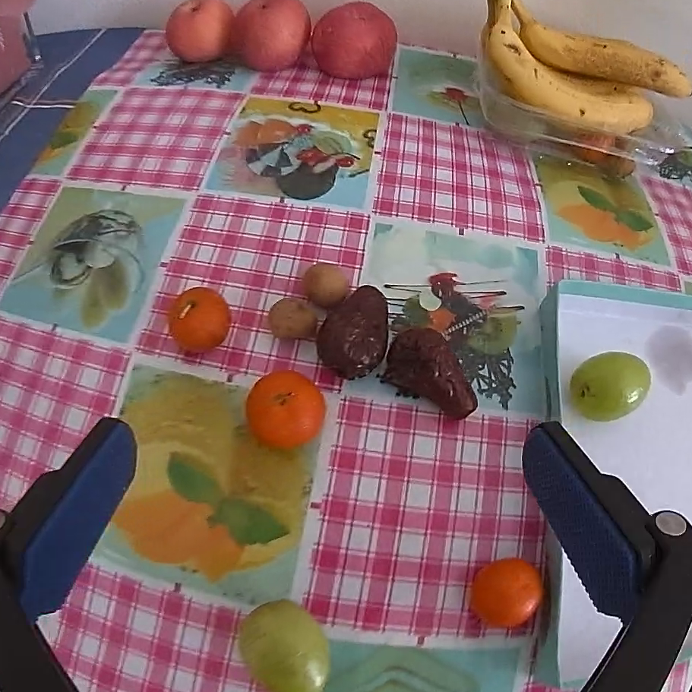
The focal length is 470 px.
Give an estimate of the overall length of the dark brown fruit at (421, 365).
Answer:
47 mm.
From this photo, how wide is the dark brown fruit at (421, 365)?
Answer:
29 mm.
please estimate depth for the green fruit at (611, 386)
Answer:
209 mm.
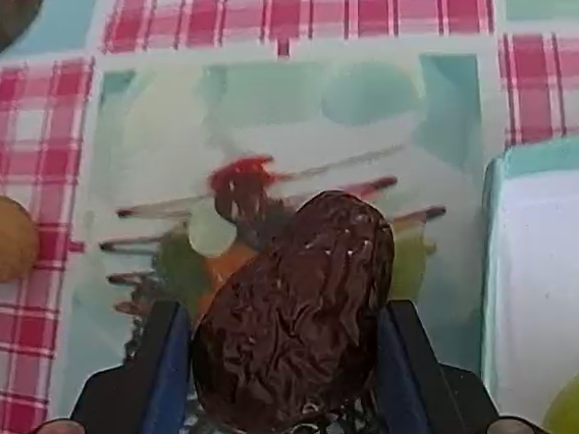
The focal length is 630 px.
Give an estimate of the overall length of the wrinkled dark fruit at (281, 351).
Answer:
53 mm.
From this photo, how wide is the wrinkled dark fruit at (281, 351)?
Answer:
35 mm.
please estimate depth for the wrinkled dark fruit at (281, 351)
Answer:
112 mm.
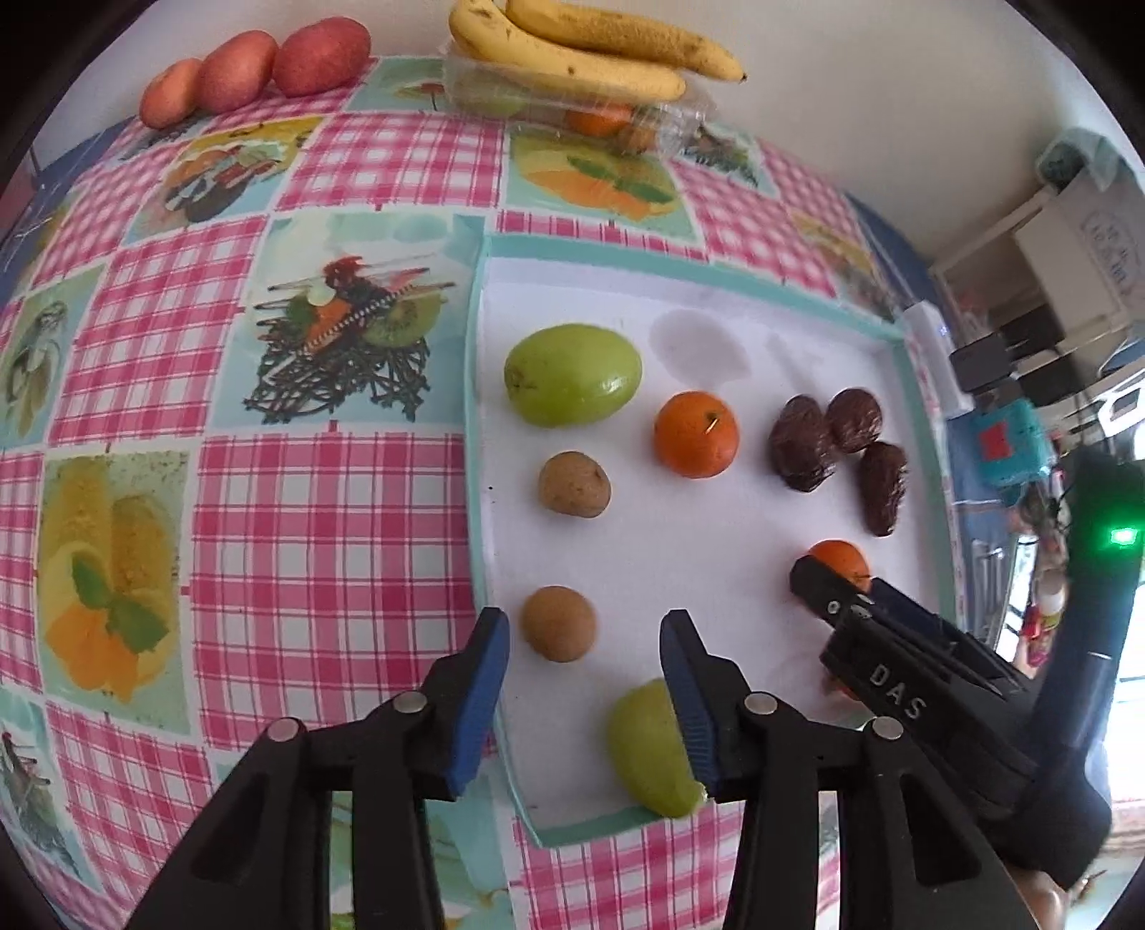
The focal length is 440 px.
From this photo, how wide is the small brown fruit at (558, 621)?
Answer:
25 mm.
please estimate depth for the tray at (713, 547)
Answer:
183 mm.
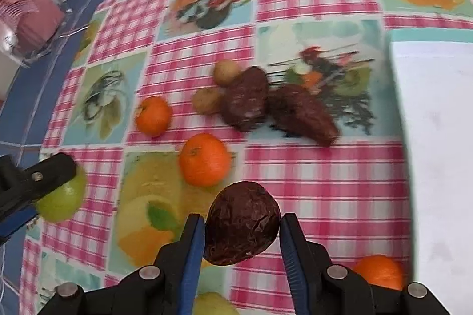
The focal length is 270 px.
From this photo, how wide is the wrinkled dark brown date at (244, 104)?
Answer:
32 mm.
please estimate depth for the wrinkled dark brown date at (244, 104)
Answer:
189 mm.
